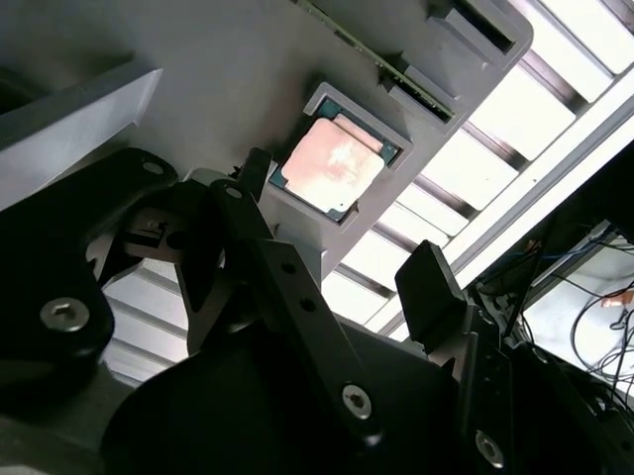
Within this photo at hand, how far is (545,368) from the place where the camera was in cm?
9.9

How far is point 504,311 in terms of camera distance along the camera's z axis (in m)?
1.33

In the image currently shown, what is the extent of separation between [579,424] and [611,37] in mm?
191

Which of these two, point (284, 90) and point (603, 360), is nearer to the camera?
point (284, 90)

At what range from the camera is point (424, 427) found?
0.234 ft

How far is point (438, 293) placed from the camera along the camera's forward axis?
129mm

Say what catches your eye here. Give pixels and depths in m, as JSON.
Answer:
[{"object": "cpu", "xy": [332, 164], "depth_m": 0.202}]

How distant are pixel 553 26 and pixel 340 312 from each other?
0.689 ft

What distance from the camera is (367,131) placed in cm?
19.6

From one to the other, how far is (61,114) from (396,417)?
13.1 cm

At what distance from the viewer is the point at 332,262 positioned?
256mm

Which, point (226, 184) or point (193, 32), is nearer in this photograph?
point (226, 184)

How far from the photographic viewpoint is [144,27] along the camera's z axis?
0.596 ft

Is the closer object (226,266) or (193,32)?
(226,266)

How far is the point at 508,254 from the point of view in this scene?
50.52 inches

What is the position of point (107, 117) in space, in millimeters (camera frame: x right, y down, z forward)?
(-86, -49, 162)

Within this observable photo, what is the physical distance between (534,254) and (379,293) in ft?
3.45

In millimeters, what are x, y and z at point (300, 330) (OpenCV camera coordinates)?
(-3, 17, 72)
